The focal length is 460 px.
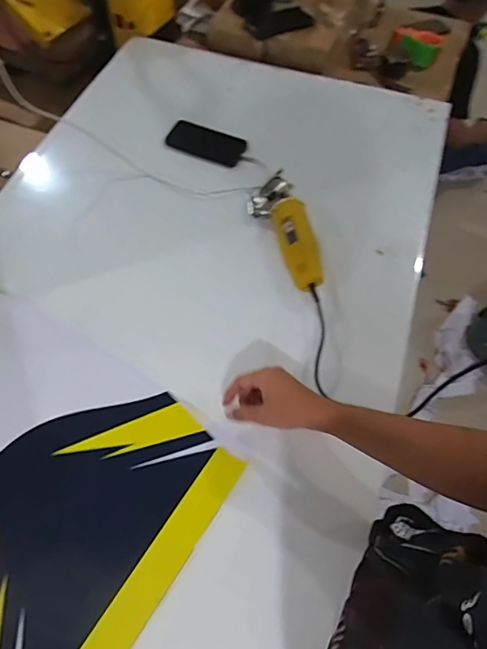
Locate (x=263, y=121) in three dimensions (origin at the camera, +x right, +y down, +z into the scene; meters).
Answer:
(0.049, -0.509, 1.155)

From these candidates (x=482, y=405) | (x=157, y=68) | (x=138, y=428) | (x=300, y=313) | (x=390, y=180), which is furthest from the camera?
(x=482, y=405)

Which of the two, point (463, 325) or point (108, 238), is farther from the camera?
point (463, 325)

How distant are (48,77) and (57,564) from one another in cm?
125.0

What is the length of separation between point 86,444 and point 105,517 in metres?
0.102

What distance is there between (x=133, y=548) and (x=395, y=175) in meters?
1.077

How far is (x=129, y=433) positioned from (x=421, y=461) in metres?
0.389

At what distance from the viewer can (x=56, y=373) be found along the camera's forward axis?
0.734m

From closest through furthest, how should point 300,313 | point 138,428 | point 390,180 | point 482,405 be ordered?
1. point 138,428
2. point 300,313
3. point 390,180
4. point 482,405

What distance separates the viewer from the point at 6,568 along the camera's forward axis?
560 millimetres

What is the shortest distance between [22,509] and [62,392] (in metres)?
0.187

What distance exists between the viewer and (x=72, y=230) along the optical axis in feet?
2.803

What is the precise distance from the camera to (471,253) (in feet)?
6.158

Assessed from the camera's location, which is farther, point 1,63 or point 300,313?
point 1,63

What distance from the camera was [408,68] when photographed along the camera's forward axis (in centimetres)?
127.0

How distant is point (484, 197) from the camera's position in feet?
6.304

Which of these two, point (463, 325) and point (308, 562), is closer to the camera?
point (308, 562)

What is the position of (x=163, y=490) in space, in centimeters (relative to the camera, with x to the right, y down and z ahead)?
(-11.2, 23.3, 64.3)

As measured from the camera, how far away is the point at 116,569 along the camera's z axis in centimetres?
59.6

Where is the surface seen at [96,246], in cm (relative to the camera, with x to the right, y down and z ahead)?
(-27.3, -14.4, 84.8)

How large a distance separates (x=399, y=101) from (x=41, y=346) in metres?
0.896

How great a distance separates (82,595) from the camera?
0.572 m

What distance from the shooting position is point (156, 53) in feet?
3.604
